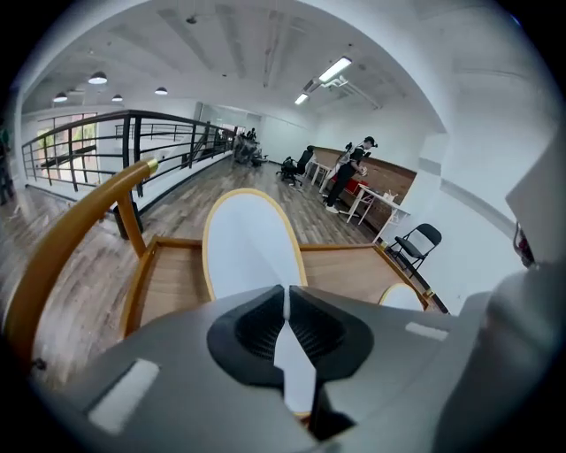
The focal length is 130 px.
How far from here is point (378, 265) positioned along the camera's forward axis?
0.35 meters

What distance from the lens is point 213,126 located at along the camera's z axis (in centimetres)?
255.6

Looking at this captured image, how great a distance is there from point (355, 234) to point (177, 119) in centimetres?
330.5

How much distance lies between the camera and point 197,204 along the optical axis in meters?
1.47

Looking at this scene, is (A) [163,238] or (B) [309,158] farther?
(B) [309,158]

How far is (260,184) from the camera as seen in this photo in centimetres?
283.2

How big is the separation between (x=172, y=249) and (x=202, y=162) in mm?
3513

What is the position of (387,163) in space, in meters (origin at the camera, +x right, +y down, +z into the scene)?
(2.135, -1.209, 2.227)

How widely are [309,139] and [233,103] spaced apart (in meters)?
3.81

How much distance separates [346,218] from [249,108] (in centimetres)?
591.2

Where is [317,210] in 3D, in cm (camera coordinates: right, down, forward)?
(64.8, -22.2, 256.2)

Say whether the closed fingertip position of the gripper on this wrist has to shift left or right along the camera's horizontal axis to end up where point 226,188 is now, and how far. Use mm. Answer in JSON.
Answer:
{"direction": "left", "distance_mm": 994}

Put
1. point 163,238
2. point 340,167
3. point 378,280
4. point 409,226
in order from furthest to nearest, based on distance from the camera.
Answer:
point 340,167, point 409,226, point 378,280, point 163,238

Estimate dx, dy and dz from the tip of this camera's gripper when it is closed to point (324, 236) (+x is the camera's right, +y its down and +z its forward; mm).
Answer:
(529, 157, 1664)

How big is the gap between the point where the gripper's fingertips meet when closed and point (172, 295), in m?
0.17

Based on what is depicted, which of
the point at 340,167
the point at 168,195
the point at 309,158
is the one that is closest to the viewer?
the point at 168,195

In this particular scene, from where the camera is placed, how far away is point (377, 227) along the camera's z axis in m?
2.42

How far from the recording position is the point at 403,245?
54.16 inches

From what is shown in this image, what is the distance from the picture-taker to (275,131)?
5.09 meters

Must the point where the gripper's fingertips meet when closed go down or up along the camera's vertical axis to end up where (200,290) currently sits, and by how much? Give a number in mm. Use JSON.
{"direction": "down", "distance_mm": 44}

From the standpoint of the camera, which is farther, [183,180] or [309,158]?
[309,158]

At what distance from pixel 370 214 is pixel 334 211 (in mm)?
819

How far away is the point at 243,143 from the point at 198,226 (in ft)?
12.00

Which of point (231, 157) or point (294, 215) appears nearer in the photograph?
point (294, 215)

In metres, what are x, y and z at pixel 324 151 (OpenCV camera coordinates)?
(1.477, -2.631, 4.580)

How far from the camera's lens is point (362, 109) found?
2763 mm

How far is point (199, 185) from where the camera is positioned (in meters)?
1.93
